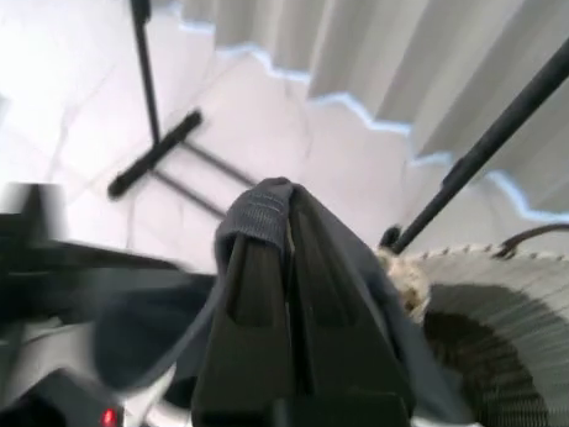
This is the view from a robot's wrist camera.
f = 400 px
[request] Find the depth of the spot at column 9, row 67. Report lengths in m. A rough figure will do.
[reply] 1.26 meters
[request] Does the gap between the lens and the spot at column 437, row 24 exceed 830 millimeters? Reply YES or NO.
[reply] YES
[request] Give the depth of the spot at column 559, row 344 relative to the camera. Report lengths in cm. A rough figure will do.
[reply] 82 centimeters
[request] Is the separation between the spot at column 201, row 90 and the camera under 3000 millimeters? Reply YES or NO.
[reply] YES
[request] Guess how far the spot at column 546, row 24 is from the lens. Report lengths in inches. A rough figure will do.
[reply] 38 inches
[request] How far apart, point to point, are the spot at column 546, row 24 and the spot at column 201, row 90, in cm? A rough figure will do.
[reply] 97 centimeters
